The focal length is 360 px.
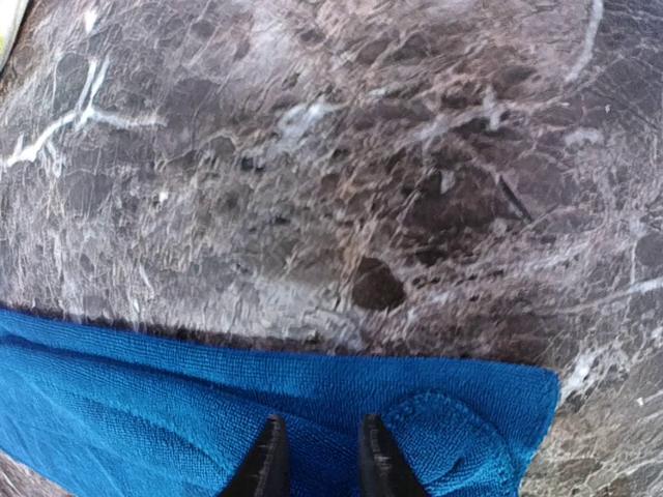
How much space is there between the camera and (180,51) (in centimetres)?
10.8

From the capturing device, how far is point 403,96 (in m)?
0.096

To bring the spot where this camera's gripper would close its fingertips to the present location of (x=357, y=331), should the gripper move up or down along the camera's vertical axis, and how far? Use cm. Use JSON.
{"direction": "up", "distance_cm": 2.6}

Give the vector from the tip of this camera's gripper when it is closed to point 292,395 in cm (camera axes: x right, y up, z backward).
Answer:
(-1.0, 0.6, -1.2)

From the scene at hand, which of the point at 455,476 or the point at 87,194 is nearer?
the point at 455,476

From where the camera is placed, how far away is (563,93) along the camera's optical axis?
0.277ft

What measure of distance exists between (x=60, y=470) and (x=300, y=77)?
27.0 cm

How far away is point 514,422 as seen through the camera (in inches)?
3.42

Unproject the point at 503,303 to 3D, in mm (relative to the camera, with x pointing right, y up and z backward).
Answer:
(55, -16, -97)

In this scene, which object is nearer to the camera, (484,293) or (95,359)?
(484,293)

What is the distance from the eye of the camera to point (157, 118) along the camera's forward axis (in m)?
0.113

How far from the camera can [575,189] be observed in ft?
0.287

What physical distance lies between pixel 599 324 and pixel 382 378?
2.94 inches

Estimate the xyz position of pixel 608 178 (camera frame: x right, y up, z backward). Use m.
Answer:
(0.089, 0.022, -0.084)

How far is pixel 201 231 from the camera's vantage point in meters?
0.114

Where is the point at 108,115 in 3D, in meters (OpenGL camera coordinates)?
(-0.086, 0.054, -0.118)

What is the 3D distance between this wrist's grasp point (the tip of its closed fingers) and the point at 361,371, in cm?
2.1

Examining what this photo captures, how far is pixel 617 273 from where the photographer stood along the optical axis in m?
0.087

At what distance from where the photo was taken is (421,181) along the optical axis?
0.098m

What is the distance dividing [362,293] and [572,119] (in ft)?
0.282

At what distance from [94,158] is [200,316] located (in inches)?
3.09

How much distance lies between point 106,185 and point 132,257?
0.031 metres

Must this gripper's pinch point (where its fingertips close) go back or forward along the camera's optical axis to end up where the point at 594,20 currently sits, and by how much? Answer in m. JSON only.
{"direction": "back", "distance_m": 0.017}

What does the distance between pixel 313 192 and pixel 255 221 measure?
0.068 ft

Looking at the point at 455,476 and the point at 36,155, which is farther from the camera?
the point at 36,155
